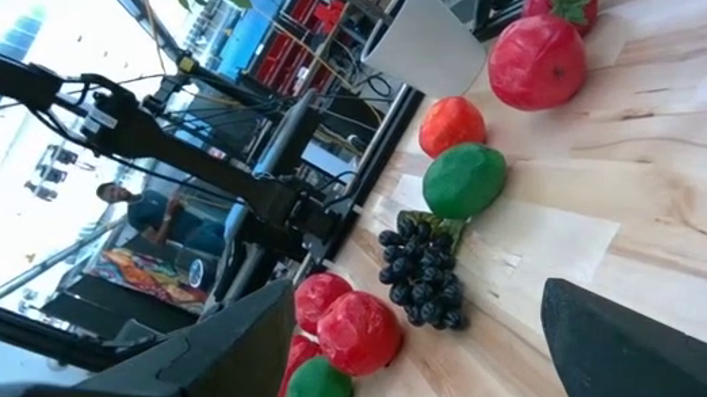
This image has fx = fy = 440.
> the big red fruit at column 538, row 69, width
78 millimeters.
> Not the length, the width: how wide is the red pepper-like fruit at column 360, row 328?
77 millimeters.
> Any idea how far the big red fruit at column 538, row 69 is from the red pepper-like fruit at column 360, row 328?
276 millimeters.
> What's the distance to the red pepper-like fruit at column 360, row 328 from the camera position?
417 millimeters.
